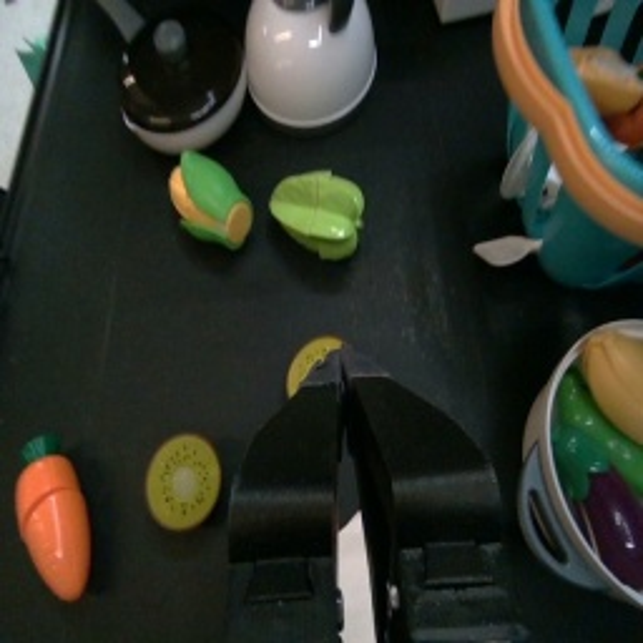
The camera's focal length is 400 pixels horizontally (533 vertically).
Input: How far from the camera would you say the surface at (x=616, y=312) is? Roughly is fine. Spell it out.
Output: Three hundred ten millimetres.
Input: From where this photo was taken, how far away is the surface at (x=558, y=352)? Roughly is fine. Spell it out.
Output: Three hundred two millimetres.
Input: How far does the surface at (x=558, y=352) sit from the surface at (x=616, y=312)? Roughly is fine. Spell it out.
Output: Fifty-seven millimetres.
